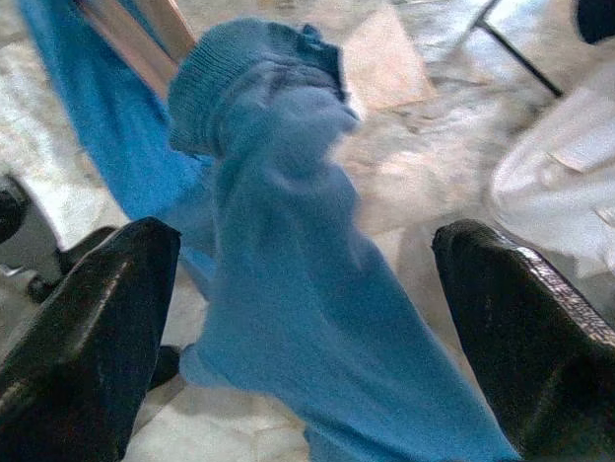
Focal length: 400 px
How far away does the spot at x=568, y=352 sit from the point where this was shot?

6.0 cm.

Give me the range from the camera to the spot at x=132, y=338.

I'd estimate 7.4 cm.

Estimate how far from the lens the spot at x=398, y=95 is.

I'd estimate 101.4 cm.

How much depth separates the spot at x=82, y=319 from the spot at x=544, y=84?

The gap is 103.3 cm.

